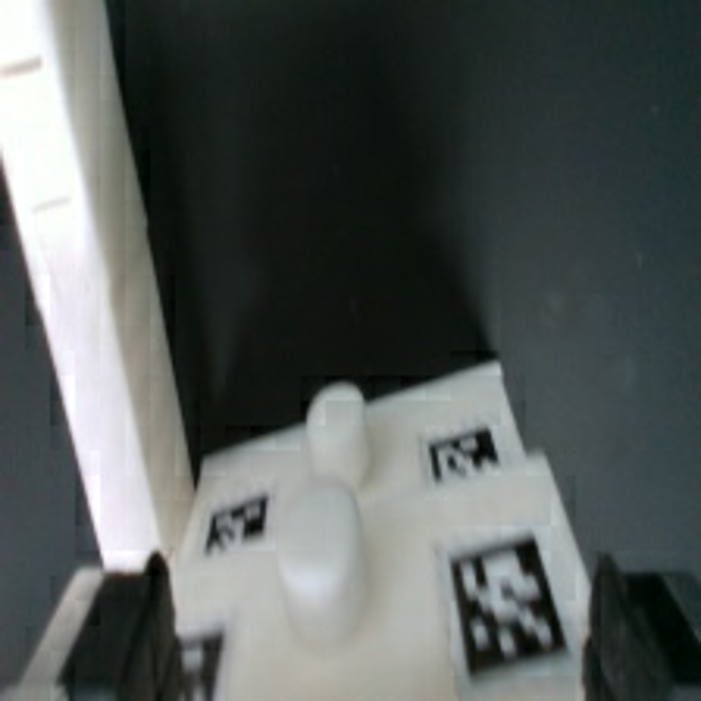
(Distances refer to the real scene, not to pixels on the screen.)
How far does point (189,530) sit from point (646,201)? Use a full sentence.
Taking depth into account, point (646,201) and point (189,530) are 0.17 m apart.

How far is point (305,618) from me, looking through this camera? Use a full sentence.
Point (305,618) appears at a camera distance of 0.12 m.

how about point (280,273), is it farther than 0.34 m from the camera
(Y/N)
N

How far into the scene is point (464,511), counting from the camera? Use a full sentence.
Point (464,511) sits 0.14 m from the camera.

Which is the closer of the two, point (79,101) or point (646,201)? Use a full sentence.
Looking at point (79,101) and point (646,201), what sits nearer the lens is point (79,101).

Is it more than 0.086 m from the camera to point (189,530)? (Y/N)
Y

